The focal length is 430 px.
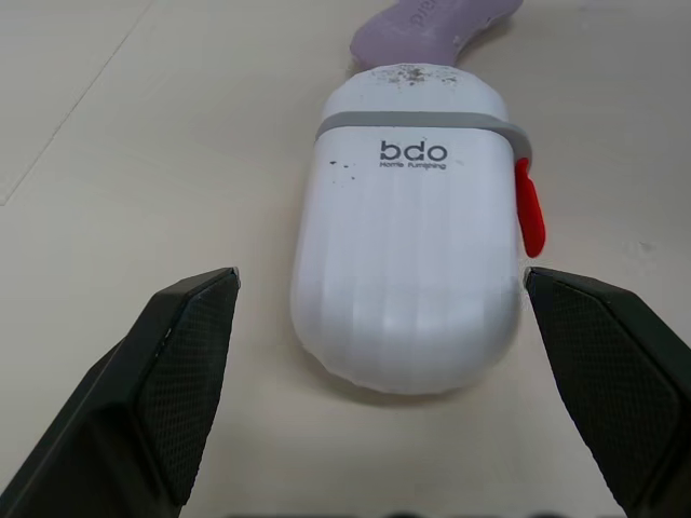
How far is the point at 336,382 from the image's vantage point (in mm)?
112

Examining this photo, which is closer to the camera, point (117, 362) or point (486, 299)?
point (117, 362)

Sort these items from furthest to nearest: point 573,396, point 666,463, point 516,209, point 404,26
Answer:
point 404,26 > point 516,209 > point 573,396 > point 666,463

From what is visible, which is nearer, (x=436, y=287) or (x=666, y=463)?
(x=666, y=463)

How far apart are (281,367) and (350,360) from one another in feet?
0.074

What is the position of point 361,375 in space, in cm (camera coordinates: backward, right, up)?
(-10.0, 0.3, -2.8)

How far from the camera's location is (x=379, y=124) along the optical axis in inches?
4.92

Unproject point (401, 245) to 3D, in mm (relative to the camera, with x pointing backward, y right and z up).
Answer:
(-103, 13, 3)

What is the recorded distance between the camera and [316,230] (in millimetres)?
110

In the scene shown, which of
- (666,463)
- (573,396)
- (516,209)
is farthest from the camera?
(516,209)

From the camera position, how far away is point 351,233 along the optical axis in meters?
0.106

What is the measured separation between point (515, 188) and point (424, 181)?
0.112 feet

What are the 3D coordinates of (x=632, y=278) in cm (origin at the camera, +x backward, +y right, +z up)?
(-12.2, 8.3, -0.7)

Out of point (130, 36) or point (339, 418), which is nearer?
point (339, 418)

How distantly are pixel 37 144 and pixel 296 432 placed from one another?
17.4 cm

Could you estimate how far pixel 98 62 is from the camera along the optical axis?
0.214m

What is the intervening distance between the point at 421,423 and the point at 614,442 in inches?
1.76

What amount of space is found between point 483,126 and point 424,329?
2.50 inches

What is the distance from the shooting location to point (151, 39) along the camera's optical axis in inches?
8.69

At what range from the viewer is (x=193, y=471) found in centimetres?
7.2

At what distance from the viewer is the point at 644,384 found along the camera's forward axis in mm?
62

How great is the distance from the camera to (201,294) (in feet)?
0.260

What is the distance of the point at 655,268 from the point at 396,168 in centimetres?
8.3
